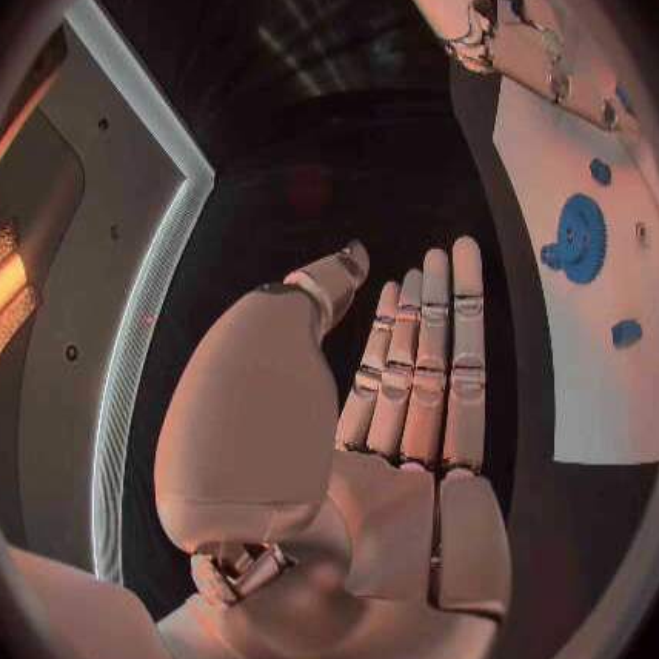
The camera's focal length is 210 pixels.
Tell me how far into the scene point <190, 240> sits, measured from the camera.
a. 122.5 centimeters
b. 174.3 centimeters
a
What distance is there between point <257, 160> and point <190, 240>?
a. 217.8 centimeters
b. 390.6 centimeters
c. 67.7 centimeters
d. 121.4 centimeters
c
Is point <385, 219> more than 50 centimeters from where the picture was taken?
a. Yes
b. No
a
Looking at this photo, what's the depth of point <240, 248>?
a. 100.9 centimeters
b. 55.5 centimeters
a
